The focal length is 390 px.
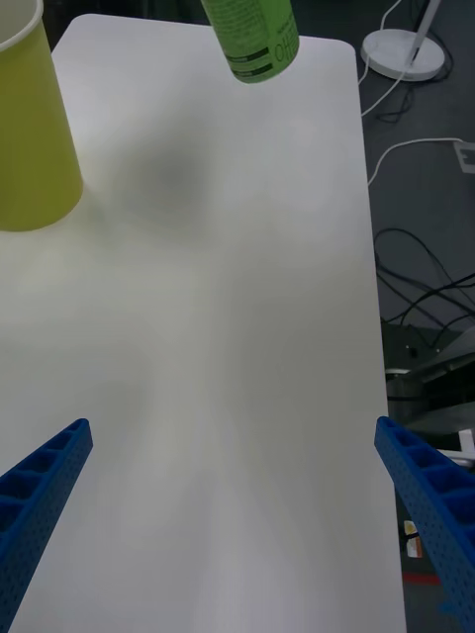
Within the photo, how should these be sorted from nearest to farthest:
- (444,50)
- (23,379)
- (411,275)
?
1. (23,379)
2. (411,275)
3. (444,50)

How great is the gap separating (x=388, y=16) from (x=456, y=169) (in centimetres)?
142.5

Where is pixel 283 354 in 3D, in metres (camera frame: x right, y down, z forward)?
(0.054, 0.041, 0.446)

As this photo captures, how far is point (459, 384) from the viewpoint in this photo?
0.751 meters

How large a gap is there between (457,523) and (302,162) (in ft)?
1.952

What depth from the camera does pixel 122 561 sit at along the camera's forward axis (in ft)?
1.169

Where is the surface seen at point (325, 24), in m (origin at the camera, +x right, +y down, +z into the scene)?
(0.557, -1.843, 2.409)

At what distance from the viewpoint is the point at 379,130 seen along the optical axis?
200.5 cm

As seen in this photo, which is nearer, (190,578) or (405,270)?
(190,578)

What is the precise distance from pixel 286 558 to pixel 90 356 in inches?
11.48

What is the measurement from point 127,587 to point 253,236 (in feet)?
1.373

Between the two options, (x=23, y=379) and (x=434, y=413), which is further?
(x=434, y=413)

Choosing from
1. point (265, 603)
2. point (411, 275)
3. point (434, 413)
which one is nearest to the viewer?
point (265, 603)

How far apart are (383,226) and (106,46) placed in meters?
1.277

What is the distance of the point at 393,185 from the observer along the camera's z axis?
5.887 ft

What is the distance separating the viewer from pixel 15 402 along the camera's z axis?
419 mm

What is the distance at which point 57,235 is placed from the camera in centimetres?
53.4

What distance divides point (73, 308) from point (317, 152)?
445mm

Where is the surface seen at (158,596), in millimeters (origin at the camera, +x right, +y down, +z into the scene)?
(-69, 250, 346)

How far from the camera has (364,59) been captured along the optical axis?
225.2 centimetres

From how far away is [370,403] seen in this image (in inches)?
16.60

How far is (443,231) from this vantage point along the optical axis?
166.9 centimetres
